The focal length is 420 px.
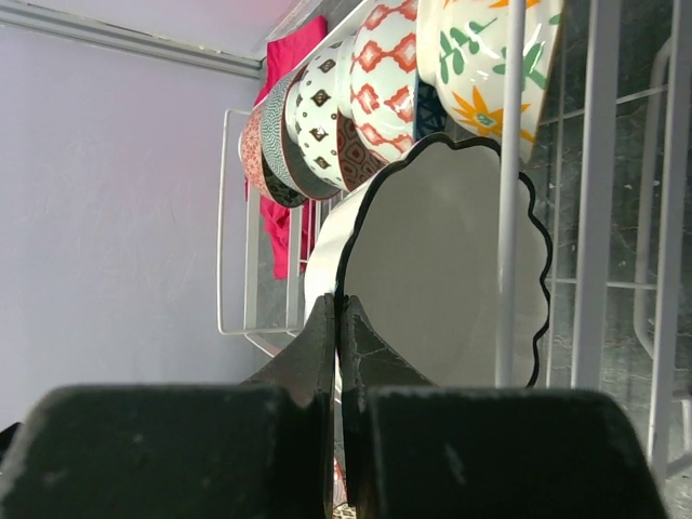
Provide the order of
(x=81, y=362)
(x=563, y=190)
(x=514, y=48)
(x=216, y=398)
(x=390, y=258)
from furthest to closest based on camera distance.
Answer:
1. (x=81, y=362)
2. (x=563, y=190)
3. (x=390, y=258)
4. (x=514, y=48)
5. (x=216, y=398)

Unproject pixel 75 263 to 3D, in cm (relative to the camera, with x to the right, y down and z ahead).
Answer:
(-48.8, 0.4, 75.5)

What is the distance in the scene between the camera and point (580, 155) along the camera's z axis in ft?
0.828

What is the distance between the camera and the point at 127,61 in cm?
77.2

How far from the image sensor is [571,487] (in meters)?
0.030

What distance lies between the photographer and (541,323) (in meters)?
0.205

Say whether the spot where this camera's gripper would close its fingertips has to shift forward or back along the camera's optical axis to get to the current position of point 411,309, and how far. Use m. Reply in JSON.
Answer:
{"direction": "forward", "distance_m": 0.033}

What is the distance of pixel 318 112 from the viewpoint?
0.891ft

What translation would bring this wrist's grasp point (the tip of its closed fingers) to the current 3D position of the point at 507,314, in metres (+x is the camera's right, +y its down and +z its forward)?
(0.054, 0.000, -0.014)

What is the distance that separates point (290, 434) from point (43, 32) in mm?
930

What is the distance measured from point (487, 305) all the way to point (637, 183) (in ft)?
0.359

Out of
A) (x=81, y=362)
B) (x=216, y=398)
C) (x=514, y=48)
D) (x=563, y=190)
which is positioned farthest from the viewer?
(x=81, y=362)

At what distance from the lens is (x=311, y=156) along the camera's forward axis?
295 mm

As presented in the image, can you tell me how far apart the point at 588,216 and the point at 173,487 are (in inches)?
5.75

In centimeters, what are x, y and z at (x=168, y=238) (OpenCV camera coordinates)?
(-35.0, -4.4, 82.9)

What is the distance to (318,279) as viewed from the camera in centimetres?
15.4

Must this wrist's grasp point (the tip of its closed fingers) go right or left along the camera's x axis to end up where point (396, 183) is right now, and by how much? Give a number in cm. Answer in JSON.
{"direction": "right", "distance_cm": 2.2}

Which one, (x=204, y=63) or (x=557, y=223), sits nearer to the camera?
(x=557, y=223)

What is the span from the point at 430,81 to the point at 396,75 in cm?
2.0

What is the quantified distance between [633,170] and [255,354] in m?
0.736

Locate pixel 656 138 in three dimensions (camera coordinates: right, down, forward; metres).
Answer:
(0.161, -0.063, 0.216)

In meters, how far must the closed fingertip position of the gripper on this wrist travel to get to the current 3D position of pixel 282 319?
0.556

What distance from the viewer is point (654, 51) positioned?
217 millimetres

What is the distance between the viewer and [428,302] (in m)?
0.187

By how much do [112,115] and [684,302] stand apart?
868mm

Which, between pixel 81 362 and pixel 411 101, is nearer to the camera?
pixel 411 101

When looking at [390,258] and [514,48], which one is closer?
[514,48]
